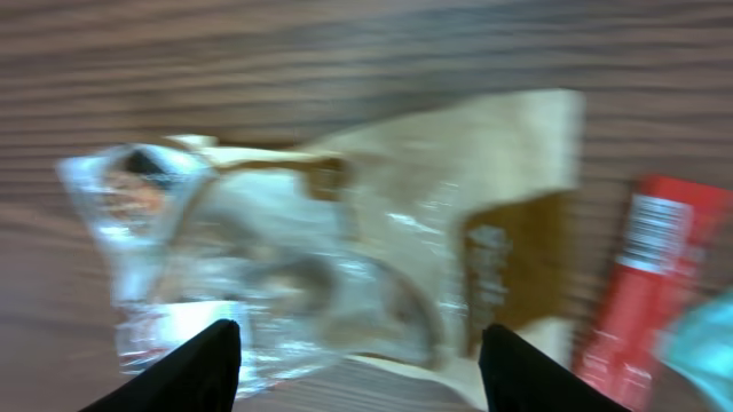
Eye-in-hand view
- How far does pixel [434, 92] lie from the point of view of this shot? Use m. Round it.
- around 0.17 meters
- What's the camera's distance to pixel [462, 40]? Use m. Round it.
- around 0.16 meters
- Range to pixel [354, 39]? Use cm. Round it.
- around 16 centimeters
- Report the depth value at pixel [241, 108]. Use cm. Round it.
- around 18 centimeters
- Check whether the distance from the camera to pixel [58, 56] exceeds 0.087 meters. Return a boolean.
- true
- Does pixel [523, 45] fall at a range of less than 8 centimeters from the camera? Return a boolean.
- false
